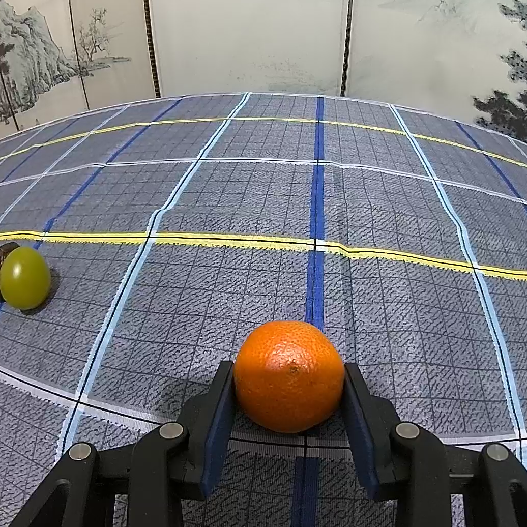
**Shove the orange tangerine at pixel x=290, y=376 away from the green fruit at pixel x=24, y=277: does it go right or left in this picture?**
right

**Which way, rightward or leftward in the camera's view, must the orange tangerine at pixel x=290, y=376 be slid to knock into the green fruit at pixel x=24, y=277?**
leftward

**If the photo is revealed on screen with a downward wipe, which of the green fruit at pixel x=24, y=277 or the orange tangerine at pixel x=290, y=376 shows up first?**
the green fruit

